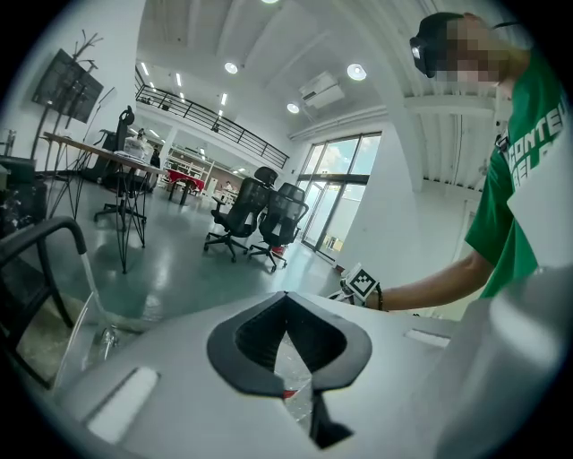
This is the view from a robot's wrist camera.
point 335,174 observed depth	4.37 metres
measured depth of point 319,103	3.82 metres
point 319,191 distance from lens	4.89 metres
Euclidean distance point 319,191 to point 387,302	4.95 metres
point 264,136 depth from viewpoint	5.68 metres
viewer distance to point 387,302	0.29 metres
